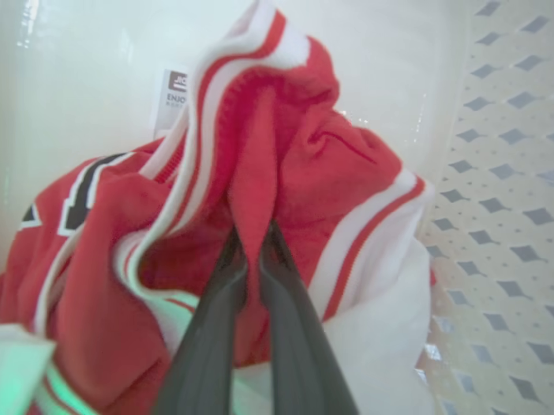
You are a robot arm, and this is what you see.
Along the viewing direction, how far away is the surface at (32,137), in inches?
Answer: 4.1 inches.
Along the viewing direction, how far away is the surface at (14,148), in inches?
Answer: 4.1 inches.
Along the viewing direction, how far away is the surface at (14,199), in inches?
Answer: 4.2 inches.
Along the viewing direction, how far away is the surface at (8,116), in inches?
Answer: 3.9 inches.
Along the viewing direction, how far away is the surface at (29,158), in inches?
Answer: 4.2 inches.
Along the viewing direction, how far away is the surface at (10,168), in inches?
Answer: 4.1 inches.
